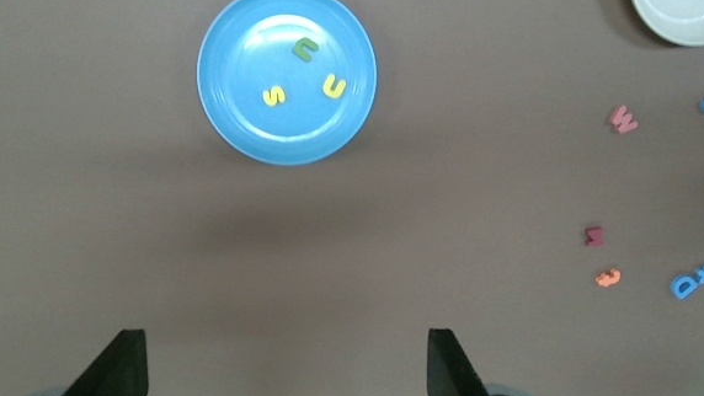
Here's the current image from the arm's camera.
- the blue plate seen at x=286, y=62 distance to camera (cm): 54.0
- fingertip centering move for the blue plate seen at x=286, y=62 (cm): left 2.7, then up 13.8
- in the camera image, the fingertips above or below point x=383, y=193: below
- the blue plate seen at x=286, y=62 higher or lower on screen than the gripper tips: higher
